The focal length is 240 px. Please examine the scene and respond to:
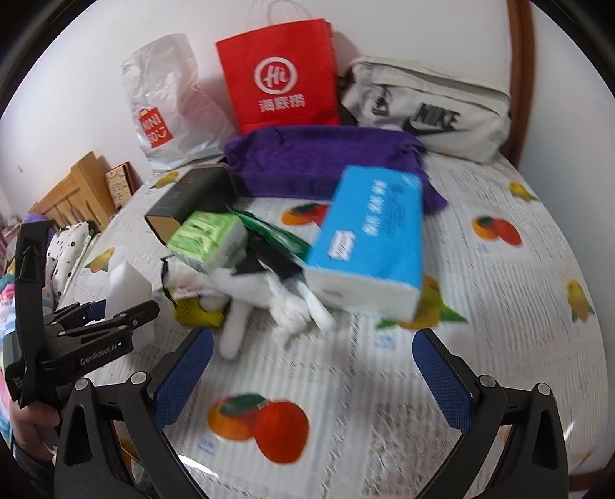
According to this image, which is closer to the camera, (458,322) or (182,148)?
(458,322)

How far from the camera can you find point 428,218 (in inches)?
10.58

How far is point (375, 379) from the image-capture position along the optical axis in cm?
16.3

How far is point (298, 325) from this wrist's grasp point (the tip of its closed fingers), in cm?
5.8

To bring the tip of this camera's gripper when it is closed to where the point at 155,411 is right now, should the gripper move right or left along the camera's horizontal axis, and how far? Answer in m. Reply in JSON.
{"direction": "left", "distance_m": 0.052}

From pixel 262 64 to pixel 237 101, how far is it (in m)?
0.104

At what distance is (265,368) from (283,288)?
0.069m

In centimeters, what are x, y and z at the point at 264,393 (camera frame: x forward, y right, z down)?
(16.5, -3.8, 10.5)

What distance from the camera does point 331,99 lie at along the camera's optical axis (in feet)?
1.311

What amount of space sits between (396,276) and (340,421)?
11.5 centimetres

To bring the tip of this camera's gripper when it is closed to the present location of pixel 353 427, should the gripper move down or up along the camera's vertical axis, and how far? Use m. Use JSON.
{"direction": "down", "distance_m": 0.085}

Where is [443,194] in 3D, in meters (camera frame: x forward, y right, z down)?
(0.299, 0.191, -0.098)

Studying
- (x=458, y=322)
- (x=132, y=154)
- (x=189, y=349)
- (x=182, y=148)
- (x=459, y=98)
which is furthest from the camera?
(x=132, y=154)

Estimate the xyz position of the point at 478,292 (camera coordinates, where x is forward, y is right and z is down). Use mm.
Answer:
(195, 167, 32)

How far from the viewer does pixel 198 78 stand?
0.438 meters

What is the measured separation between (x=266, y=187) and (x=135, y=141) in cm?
69.4

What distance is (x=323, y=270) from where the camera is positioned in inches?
6.72

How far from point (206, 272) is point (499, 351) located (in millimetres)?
271

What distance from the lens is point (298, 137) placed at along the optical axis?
0.444 meters

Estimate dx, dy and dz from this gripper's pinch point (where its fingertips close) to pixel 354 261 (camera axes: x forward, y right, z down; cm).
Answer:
(3.9, 2.9, -3.6)

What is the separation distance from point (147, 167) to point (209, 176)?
652mm

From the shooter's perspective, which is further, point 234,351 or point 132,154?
point 132,154

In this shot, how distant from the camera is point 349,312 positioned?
20.4 centimetres

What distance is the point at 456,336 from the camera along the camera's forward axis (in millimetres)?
172

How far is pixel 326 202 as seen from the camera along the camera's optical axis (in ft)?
1.018

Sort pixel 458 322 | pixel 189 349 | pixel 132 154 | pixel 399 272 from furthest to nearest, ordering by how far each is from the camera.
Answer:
pixel 132 154, pixel 458 322, pixel 399 272, pixel 189 349

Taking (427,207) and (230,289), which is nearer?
(230,289)
